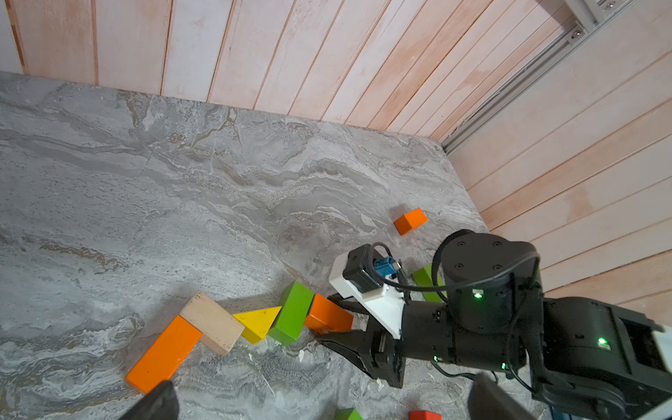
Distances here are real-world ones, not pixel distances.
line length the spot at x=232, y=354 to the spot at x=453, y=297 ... 0.224 m
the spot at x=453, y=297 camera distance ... 0.242 m
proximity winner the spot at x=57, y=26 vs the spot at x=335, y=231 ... The spot at x=57, y=26
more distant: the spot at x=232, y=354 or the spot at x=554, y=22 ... The spot at x=554, y=22
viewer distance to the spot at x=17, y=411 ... 0.200 m
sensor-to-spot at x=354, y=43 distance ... 0.481 m
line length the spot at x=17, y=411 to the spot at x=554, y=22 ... 0.955 m
